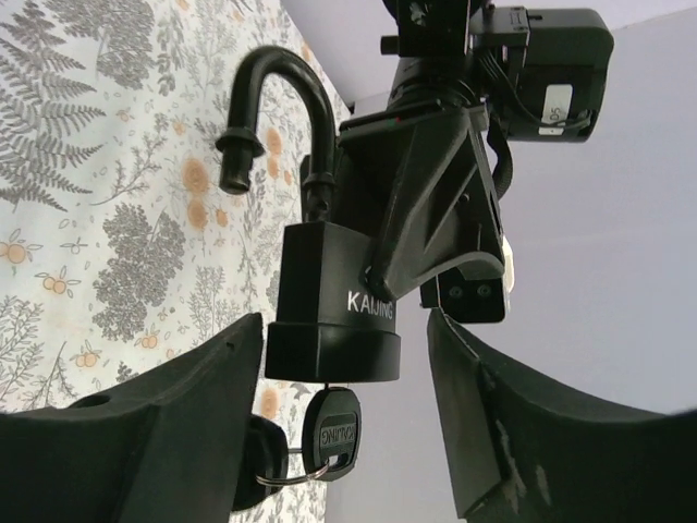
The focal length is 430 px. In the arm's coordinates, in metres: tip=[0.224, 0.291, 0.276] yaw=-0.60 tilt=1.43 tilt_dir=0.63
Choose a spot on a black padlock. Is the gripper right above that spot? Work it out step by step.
Black padlock: at (332, 335)
Spot straight below the gripper: (344, 321)
Offset right in the image ≈ -0.020 m
Offset up in the image ≈ -0.009 m
Image right, in the arm's axes = (cos(yaw), sin(yaw)) = (cos(-0.60), sin(-0.60)) = (0.825, -0.565)
Image up, in the arm's axes = (-sin(yaw), cos(yaw)) = (0.565, 0.825)
Move = offset right × image right + offset up × image up = -0.020 × (0.825, -0.565) + (-0.009) × (0.565, 0.825) = (-0.022, 0.004) m
New position = tip + move = (0.224, 0.291) + (-0.022, 0.004) = (0.202, 0.295) m
Distance to move = √((-0.022)² + 0.004²) = 0.022 m
Lined up (within 0.02 m)? 0.022 ≥ 0.02, so no
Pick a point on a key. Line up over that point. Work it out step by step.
Key: at (332, 416)
Spot straight below the gripper: (344, 321)
Offset right in the image ≈ -0.005 m
Offset up in the image ≈ -0.031 m
Image right, in the arm's axes = (cos(yaw), sin(yaw)) = (cos(-0.60), sin(-0.60)) = (0.825, -0.565)
Image up, in the arm's axes = (-sin(yaw), cos(yaw)) = (0.565, 0.825)
Move = offset right × image right + offset up × image up = -0.005 × (0.825, -0.565) + (-0.031) × (0.565, 0.825) = (-0.022, -0.023) m
New position = tip + move = (0.224, 0.291) + (-0.022, -0.023) = (0.202, 0.268) m
Distance to move = √((-0.022)² + (-0.023)²) = 0.032 m
Lined up already (within 0.02 m)? 0.032 ≥ 0.02, so no
